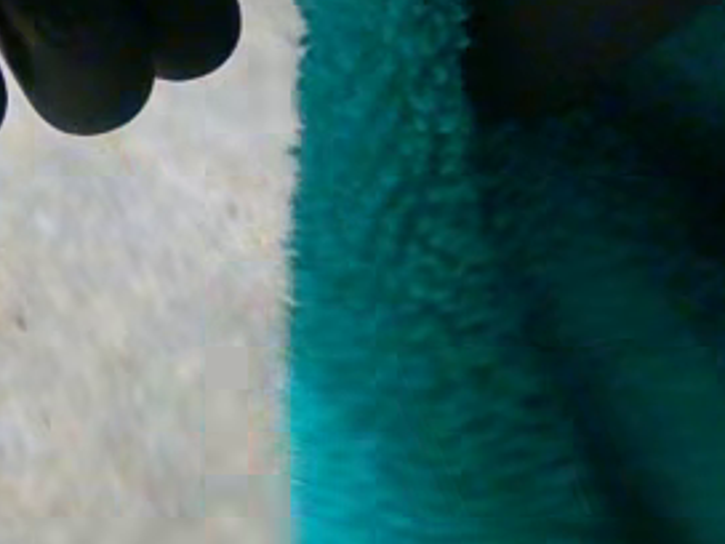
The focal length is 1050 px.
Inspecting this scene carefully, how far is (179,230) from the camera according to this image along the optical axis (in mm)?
539

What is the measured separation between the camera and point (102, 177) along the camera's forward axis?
533mm

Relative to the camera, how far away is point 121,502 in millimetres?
539

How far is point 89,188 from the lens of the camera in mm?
532

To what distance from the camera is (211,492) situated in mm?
545

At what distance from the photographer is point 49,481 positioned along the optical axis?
0.533 m

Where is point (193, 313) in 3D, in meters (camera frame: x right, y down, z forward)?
(-0.088, 0.021, 0.541)

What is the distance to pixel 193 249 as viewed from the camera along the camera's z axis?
0.540 m

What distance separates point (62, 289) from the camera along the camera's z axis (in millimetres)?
532

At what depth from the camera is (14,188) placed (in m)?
0.527
